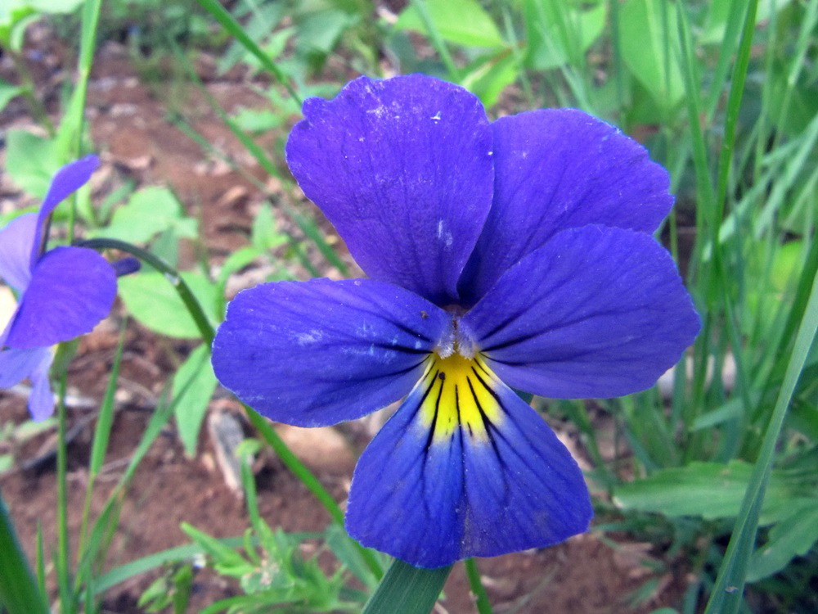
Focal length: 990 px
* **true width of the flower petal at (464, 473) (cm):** 2
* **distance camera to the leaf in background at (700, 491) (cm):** 11
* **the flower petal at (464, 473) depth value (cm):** 8
